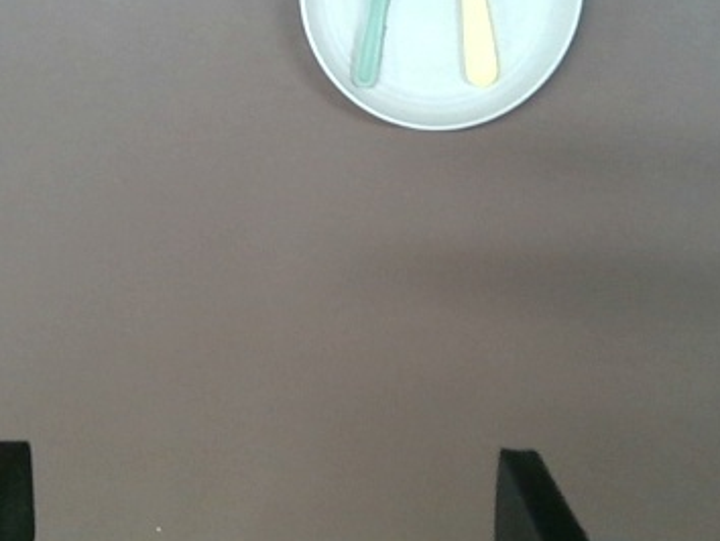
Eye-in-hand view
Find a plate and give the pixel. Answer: [426, 7]
